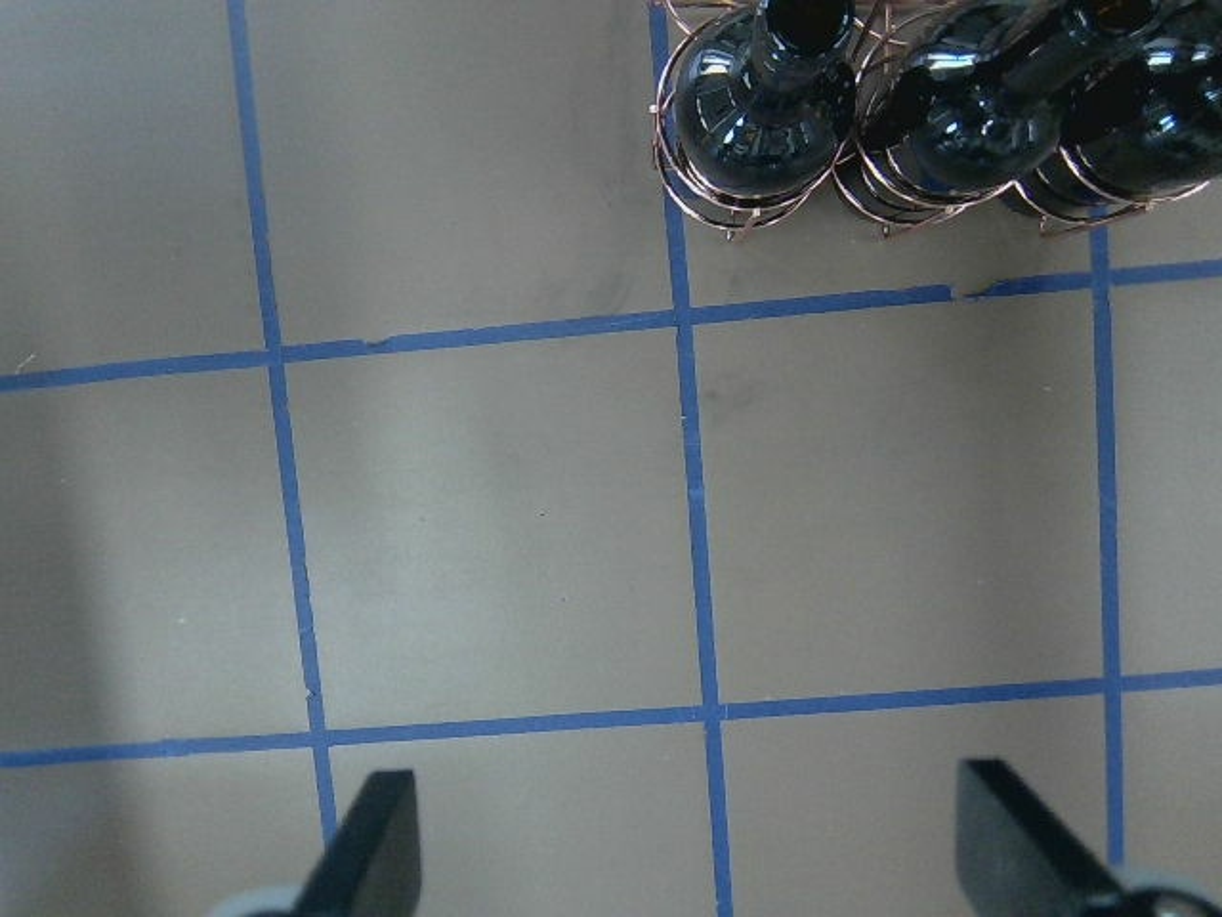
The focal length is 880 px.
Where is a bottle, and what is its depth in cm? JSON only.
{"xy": [766, 96], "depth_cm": 33.3}
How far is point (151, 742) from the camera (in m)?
0.56
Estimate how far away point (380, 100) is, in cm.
51.1
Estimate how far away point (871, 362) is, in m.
0.51
